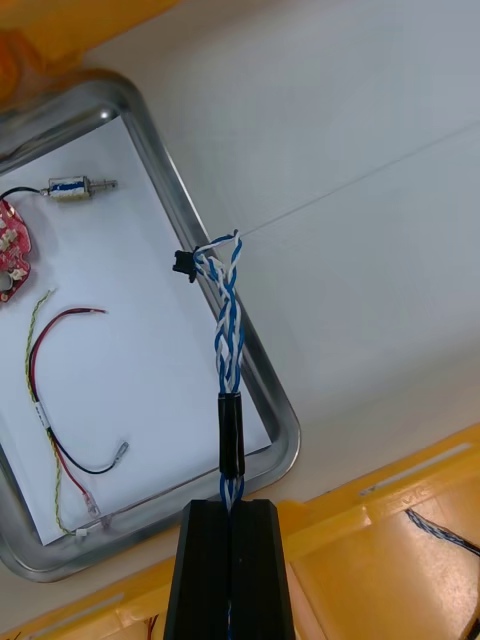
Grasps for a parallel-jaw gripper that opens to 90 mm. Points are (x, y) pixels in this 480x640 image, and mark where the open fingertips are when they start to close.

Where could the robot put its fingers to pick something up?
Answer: [[76, 167], [80, 212]]

